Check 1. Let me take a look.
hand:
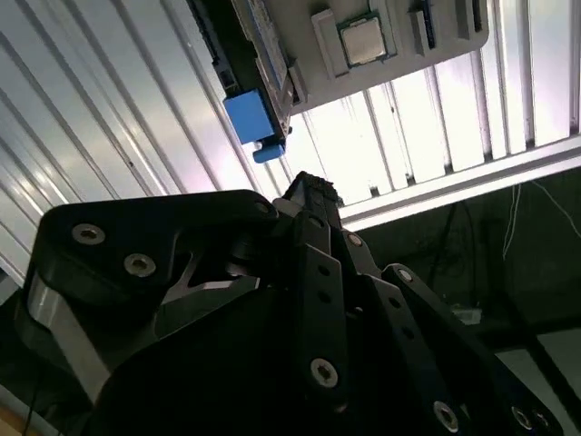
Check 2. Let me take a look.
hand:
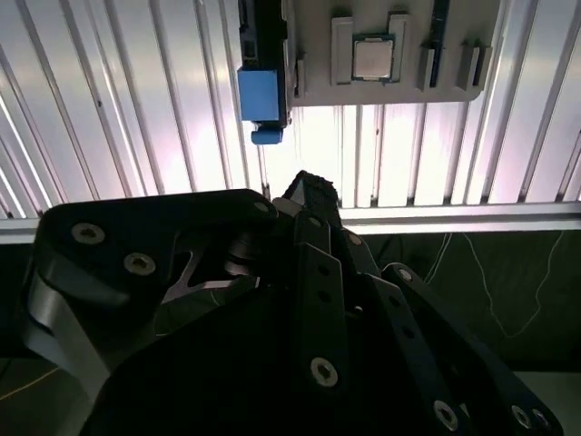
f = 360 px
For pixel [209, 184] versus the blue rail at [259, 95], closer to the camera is the blue rail at [259, 95].
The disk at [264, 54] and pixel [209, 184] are 0.237 m apart.
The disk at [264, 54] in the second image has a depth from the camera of 0.184 m.
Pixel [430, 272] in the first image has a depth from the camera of 1.492 m.
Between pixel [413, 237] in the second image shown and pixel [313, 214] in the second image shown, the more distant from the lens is pixel [413, 237] in the second image shown.
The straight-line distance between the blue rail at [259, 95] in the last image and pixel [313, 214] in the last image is 0.093 m.
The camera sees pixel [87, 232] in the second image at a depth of 0.074 m.
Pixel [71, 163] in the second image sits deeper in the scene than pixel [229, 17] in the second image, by 0.084 m.
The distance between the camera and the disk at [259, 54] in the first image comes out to 0.190 m.
